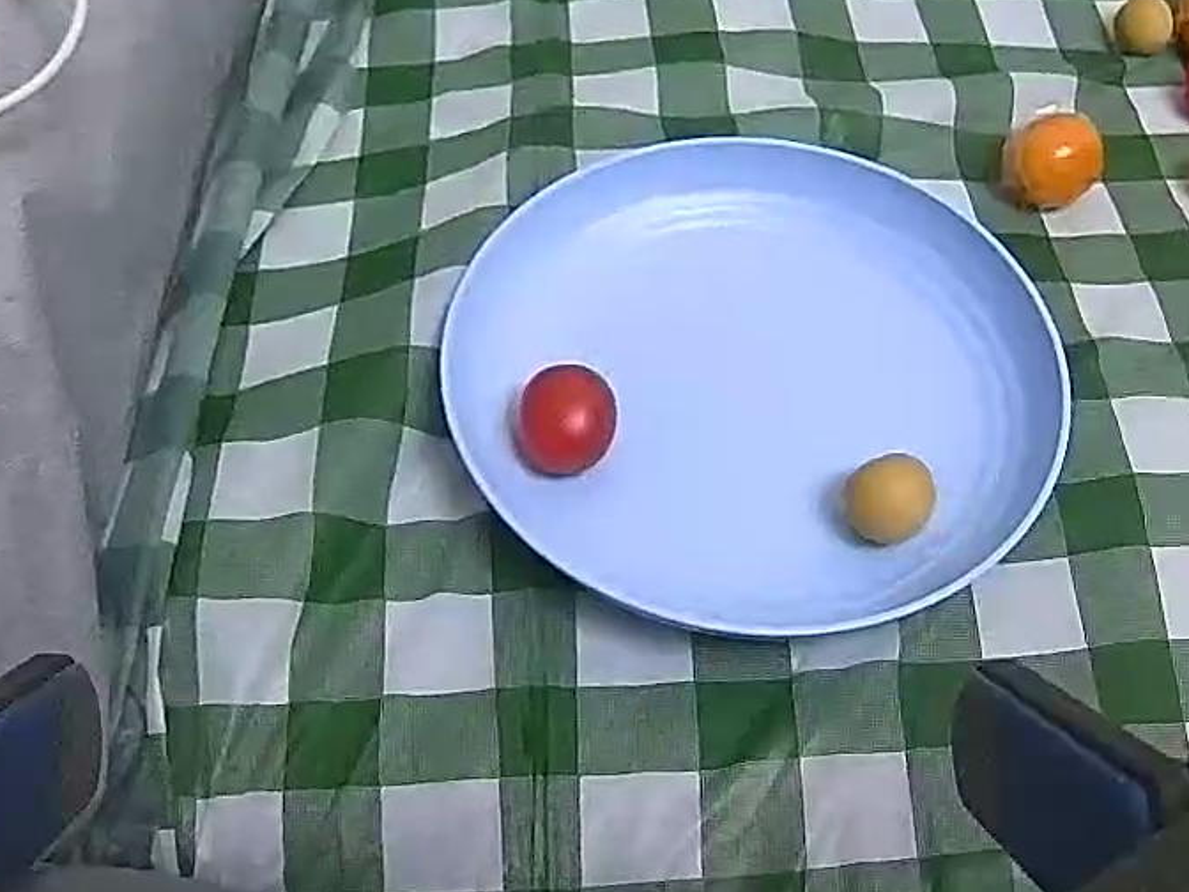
1. Give me the width of the smooth round plate at (998, 305), please. Answer in centimetres. Format: JSON
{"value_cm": 19.7}
2. Can you tell how far the smooth round plate at (998, 305) is from the camera (centimetres)? Format: JSON
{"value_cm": 41.9}
